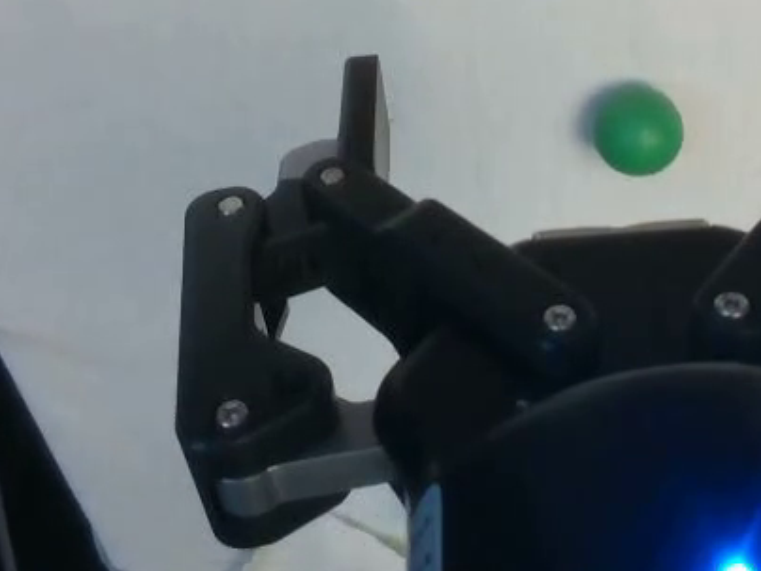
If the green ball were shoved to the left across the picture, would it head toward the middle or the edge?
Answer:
The middle.
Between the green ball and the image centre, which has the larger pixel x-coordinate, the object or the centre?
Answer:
The object.
